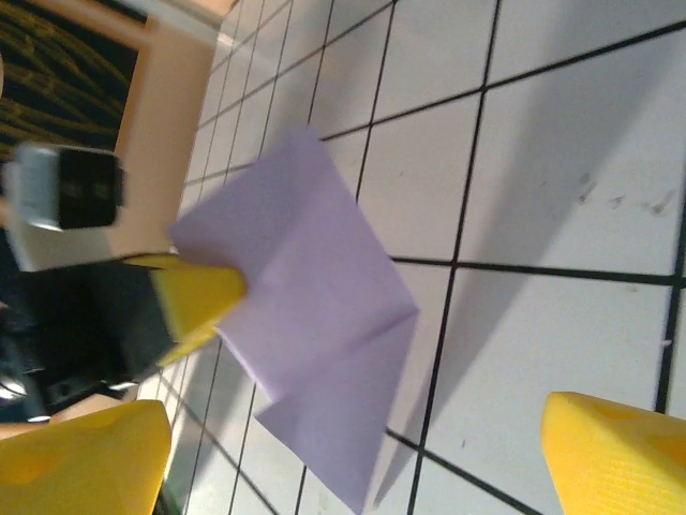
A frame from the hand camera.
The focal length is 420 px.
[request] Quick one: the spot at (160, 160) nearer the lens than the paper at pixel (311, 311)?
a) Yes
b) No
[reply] b
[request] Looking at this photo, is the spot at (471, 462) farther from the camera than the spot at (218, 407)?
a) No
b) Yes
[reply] a
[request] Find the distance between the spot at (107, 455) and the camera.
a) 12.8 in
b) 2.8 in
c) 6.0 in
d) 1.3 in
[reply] b
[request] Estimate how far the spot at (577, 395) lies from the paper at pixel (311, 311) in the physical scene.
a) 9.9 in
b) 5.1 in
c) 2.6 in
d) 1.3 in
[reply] b
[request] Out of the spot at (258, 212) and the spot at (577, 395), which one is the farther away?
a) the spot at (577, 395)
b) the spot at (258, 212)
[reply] b
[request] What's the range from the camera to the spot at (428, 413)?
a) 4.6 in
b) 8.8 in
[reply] b
